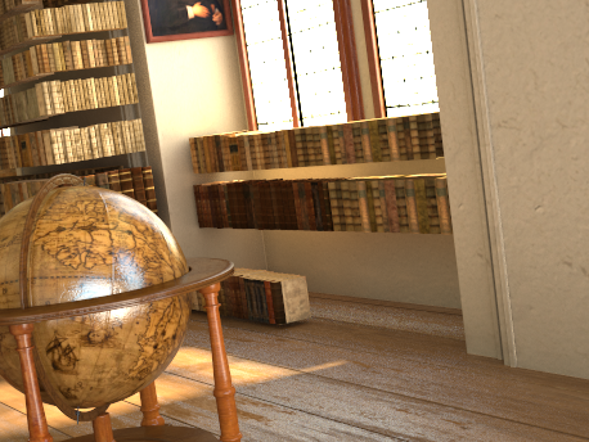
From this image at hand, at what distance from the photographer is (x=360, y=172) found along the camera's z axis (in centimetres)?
906

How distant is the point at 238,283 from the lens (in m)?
8.83

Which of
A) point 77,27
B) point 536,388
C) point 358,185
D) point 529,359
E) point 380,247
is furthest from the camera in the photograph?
point 77,27

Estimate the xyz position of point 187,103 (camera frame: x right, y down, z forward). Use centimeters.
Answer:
(-95, -104, 1012)

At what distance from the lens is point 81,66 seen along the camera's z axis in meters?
9.61

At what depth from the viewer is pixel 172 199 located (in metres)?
10.0

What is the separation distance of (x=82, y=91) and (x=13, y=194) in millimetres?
1584

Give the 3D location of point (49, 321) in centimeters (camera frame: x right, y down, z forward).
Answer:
(-91, 38, 419)

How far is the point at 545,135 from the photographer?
232 inches

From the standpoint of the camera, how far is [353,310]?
880 centimetres

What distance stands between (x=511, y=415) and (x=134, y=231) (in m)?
2.14

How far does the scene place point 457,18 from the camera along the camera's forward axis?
6458mm

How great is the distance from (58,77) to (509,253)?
654cm

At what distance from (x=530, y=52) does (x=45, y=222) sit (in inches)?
110

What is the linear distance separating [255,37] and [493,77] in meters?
4.22

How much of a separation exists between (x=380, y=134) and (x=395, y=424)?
2.66 metres

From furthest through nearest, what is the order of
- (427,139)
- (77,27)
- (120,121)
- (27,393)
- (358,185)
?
(120,121) > (77,27) > (358,185) > (427,139) > (27,393)

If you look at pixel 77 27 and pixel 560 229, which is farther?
pixel 77 27

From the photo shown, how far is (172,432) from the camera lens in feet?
16.4

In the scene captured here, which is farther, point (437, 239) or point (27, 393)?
point (437, 239)

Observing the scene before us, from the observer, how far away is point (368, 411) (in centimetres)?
582

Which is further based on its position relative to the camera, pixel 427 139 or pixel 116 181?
pixel 116 181

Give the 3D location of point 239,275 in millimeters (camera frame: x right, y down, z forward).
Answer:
(-426, 426, 8838)
